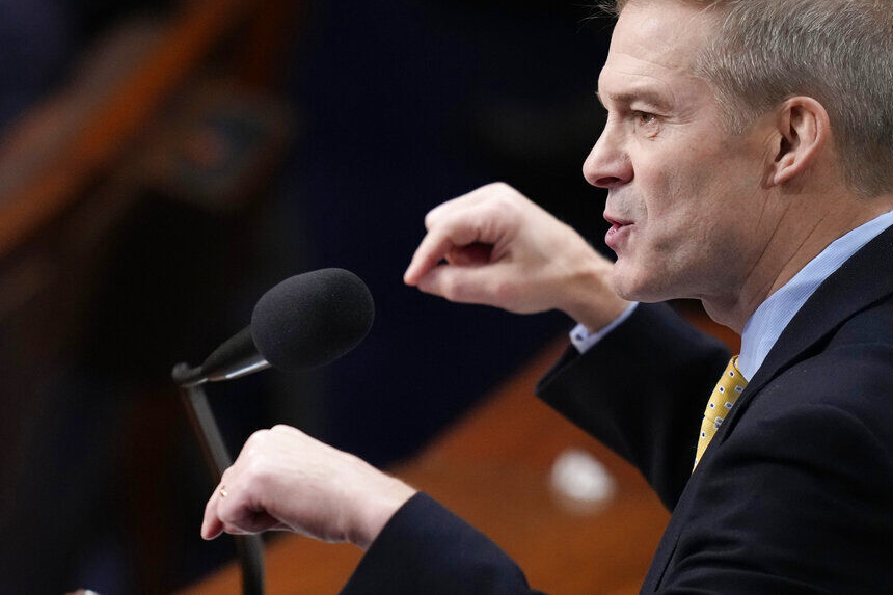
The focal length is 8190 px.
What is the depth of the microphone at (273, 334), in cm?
492.9
